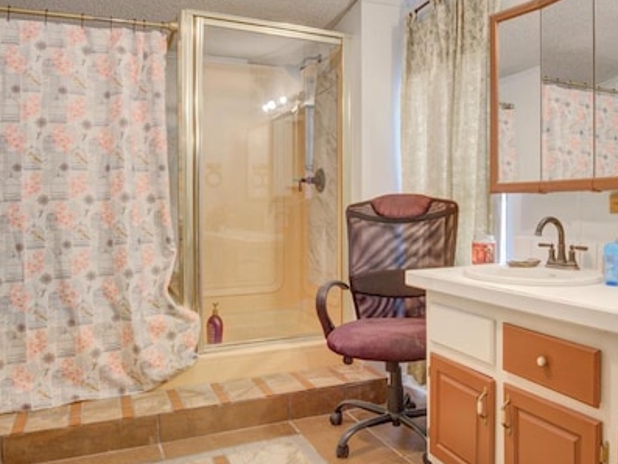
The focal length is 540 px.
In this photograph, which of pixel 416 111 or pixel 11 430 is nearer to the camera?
pixel 11 430

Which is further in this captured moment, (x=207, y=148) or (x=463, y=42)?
(x=207, y=148)

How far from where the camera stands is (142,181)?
9.63ft

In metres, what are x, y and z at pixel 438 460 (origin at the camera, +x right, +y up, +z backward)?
(0.49, -0.86, -2.01)

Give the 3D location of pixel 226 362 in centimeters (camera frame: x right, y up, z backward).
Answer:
(-44, -71, -304)

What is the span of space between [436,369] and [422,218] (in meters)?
0.84

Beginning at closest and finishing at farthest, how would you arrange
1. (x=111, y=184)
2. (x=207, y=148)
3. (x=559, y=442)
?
(x=559, y=442), (x=111, y=184), (x=207, y=148)

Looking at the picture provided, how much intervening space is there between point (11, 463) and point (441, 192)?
225cm

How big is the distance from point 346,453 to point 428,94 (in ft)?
6.00

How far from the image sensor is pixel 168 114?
3.54 metres

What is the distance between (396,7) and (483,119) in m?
1.26

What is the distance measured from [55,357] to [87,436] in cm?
49

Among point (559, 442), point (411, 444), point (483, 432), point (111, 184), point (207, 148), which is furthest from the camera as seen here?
point (207, 148)

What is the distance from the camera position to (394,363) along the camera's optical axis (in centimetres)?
237

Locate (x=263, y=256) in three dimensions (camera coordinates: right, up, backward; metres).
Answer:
(-0.29, -0.16, -3.71)

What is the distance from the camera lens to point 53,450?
2.48 metres

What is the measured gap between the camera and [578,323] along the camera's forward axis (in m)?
1.32

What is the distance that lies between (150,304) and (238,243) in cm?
84

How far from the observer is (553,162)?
2.02 meters

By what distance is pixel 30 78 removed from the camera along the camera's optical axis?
2777 millimetres

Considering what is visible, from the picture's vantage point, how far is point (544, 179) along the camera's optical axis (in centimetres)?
206

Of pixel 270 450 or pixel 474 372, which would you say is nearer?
pixel 474 372

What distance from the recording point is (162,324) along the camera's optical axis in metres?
2.93
